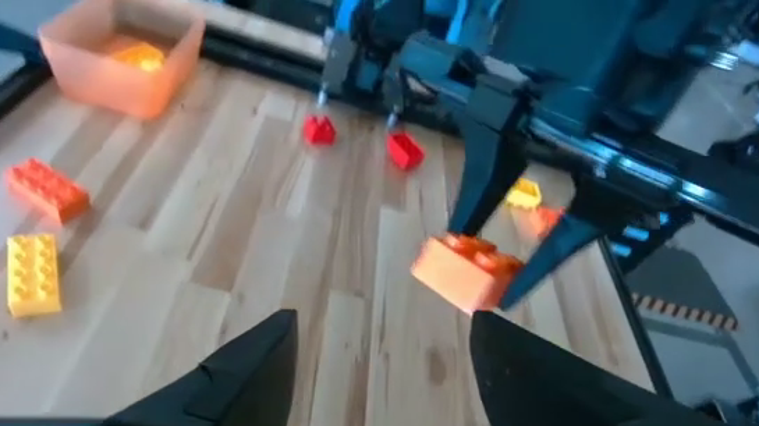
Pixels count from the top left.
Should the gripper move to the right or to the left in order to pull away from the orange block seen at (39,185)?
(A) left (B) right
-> B
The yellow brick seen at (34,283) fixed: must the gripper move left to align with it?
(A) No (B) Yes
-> B
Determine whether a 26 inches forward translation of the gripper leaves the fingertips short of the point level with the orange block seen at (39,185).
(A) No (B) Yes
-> A
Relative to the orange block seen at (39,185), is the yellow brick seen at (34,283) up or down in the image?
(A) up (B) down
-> B
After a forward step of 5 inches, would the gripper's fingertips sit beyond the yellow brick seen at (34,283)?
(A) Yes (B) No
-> B
